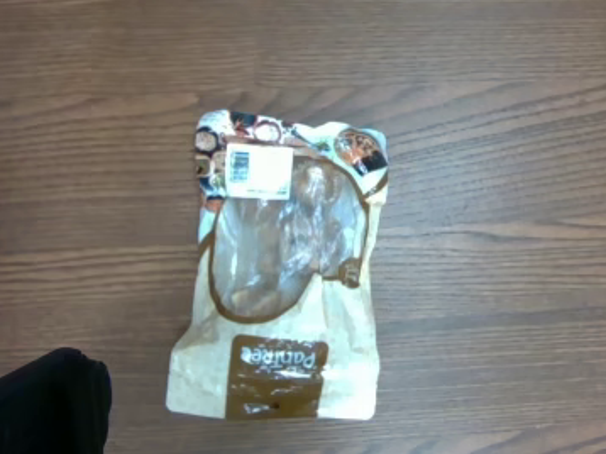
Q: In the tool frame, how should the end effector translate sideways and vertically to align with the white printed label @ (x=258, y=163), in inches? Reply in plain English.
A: Aligning the claw with the white printed label @ (x=258, y=163) in the gripper frame takes 3.2 in to the left and 3.6 in down.
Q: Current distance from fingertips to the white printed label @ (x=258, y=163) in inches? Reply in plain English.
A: The straight-line distance between the gripper tips and the white printed label @ (x=258, y=163) is 13.0 in.
